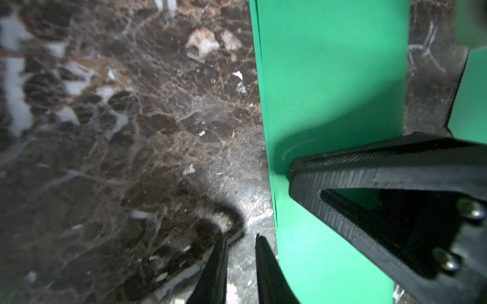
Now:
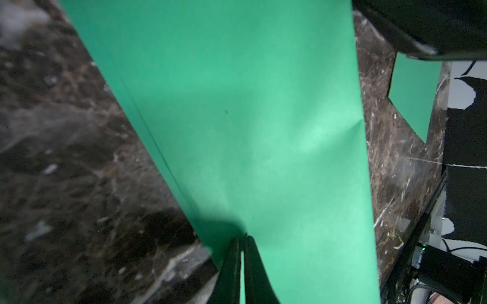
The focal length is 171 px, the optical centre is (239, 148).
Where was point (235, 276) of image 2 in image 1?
on the gripper
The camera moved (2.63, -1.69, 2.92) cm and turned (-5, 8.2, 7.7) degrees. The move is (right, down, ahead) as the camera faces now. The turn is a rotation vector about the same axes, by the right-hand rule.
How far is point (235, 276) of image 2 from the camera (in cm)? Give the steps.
Match in image 1: it moves with the camera, so can't triangulate
Depth by eye: about 6.7 cm
